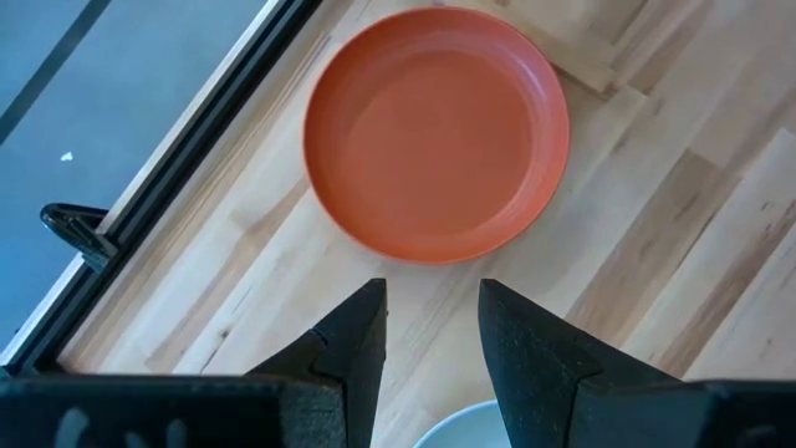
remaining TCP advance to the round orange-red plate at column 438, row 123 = 23.6 centimetres
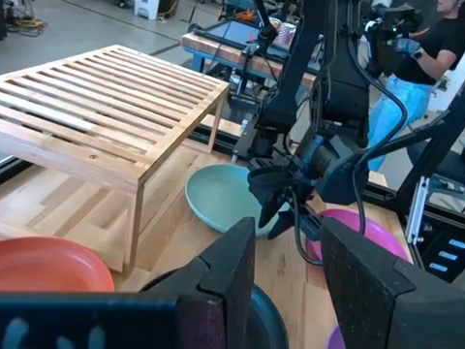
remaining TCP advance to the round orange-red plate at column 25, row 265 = 22.4 centimetres
